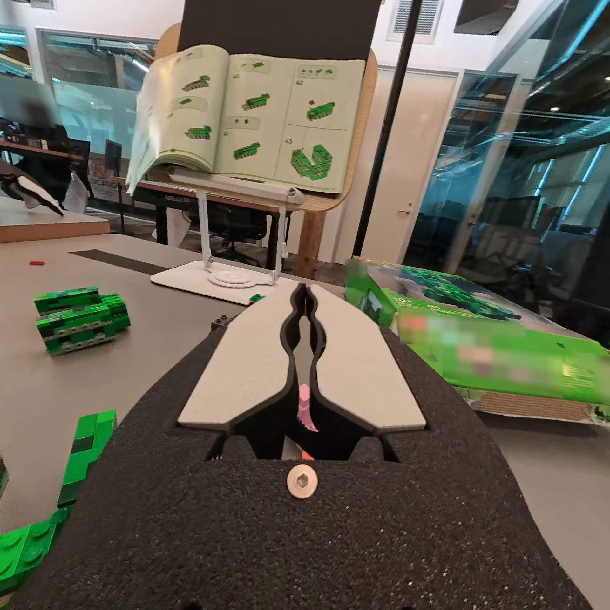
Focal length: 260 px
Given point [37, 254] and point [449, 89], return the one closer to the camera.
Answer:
point [37, 254]
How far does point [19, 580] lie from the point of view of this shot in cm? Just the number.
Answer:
9.0
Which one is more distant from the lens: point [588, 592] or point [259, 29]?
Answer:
point [259, 29]
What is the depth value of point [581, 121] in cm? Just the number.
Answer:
358.2
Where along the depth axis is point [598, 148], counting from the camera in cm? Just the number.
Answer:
363.8
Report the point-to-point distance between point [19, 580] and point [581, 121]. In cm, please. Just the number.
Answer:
592.3
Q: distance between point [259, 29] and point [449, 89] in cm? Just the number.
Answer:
370.8
